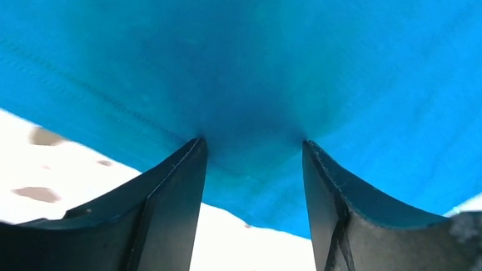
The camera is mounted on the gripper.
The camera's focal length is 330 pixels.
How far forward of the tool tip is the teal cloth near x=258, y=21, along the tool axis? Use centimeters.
1.8 cm.
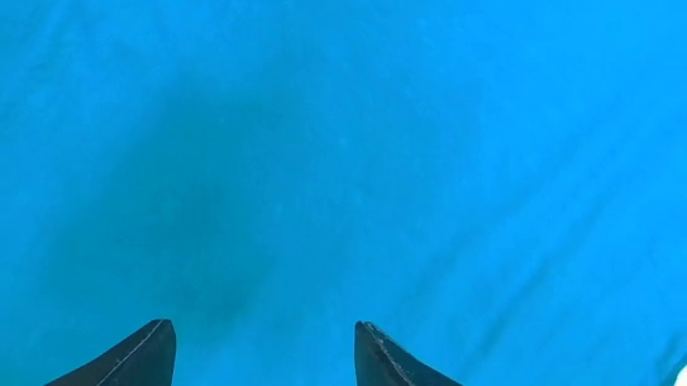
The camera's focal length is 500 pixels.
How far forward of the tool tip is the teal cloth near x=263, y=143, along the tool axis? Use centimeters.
7.7 cm.
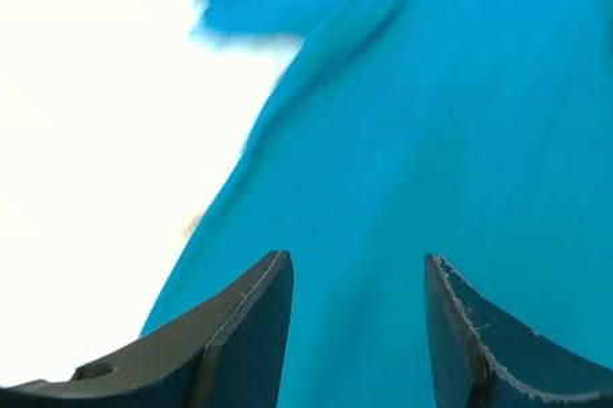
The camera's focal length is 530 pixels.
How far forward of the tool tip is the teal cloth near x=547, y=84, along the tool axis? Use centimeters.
9.6 cm.
